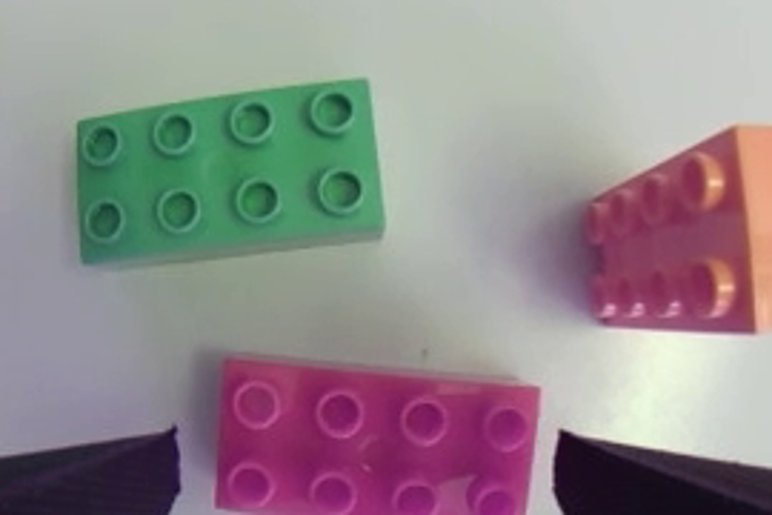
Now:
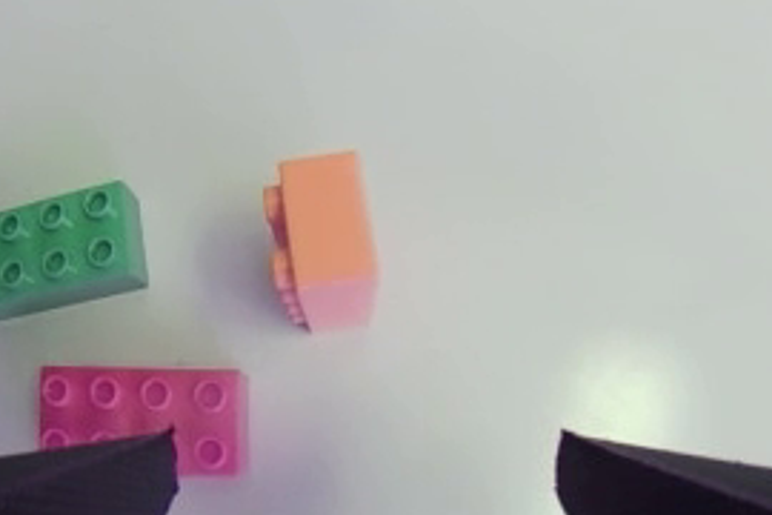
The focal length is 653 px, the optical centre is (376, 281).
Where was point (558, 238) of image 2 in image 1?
out of view
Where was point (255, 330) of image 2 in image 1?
[544, 318]
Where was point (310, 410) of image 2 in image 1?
[596, 429]
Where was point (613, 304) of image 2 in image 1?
out of view
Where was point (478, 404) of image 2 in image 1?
out of view
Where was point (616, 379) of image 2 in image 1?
out of view
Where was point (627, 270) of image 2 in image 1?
out of view
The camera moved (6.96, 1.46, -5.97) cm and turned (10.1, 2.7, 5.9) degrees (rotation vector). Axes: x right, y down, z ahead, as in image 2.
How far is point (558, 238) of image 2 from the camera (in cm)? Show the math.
In image 1: out of view, so can't triangulate
Depth ≈ 21.4 cm
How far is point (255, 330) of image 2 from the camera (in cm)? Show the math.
In image 1: (544, 318)
Lens distortion: small
Corrected for the turn = (544, 318) rotated by (-10.1, -2.7, -5.9) degrees = (524, 418)
Shift in x = 524 - 255 = 269 px
Pixels from centre = 524 - 376 = 148 px
Depth = (focal length · move right - pixels from centre · move ahead) / shift = (653 · 6.96 - 148 · (-5.97)) / 269 = (4544.88 - (-883.56)) / 269 = 5428.44 / 269 = 20.2 cm
